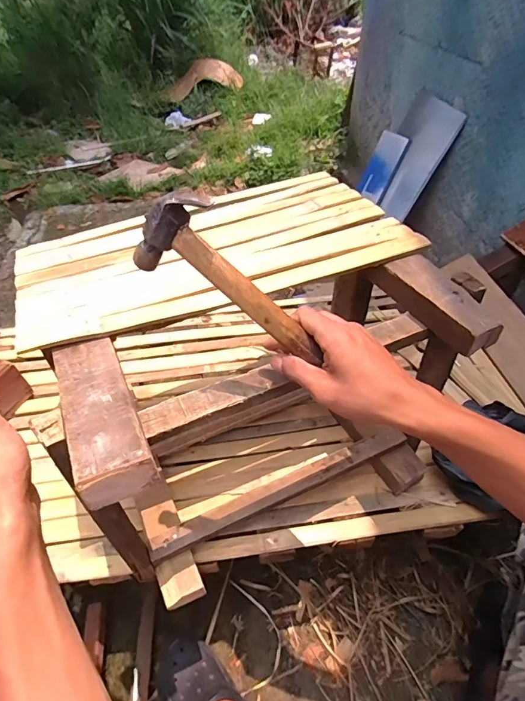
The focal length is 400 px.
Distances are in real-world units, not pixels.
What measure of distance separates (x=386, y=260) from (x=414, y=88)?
126.0cm

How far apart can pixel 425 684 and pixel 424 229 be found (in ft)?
4.476

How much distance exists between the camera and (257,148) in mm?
2471

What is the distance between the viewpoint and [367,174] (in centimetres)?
162.8

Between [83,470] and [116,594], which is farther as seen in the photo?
[116,594]

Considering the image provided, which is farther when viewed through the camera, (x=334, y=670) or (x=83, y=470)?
(x=334, y=670)

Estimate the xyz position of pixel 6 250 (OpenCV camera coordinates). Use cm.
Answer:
(-126.3, -49.4, 196.3)

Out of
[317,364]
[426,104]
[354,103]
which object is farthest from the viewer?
[354,103]

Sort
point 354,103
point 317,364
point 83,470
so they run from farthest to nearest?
point 354,103 → point 317,364 → point 83,470

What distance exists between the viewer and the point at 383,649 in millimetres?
800

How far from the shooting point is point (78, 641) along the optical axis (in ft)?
0.940

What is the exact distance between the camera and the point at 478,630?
0.812 metres

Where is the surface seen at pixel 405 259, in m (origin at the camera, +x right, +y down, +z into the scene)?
(0.181, -0.115, 0.524)

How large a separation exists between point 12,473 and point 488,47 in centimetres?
142.4

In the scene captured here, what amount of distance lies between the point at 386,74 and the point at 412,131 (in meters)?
0.342

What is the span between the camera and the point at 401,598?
0.864 meters

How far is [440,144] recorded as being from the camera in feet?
4.504

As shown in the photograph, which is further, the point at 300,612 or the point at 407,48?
the point at 407,48

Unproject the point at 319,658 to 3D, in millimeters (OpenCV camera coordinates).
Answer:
(113, 609, 788)

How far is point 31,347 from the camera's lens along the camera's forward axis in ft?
1.328

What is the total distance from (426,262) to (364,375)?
0.262 meters

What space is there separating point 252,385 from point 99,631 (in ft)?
2.229

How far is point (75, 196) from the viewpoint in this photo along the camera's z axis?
2222 millimetres
